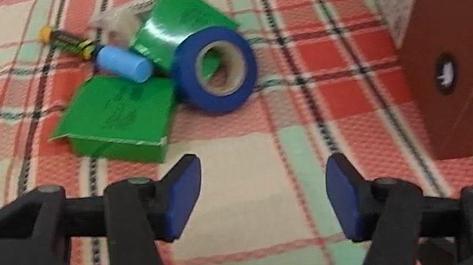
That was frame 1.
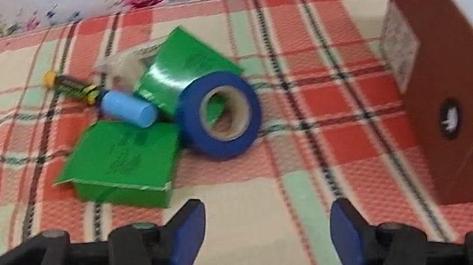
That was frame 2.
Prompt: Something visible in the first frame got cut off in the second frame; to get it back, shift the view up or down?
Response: down

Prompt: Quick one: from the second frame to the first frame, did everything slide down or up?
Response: up

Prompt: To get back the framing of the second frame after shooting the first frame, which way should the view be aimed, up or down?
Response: up

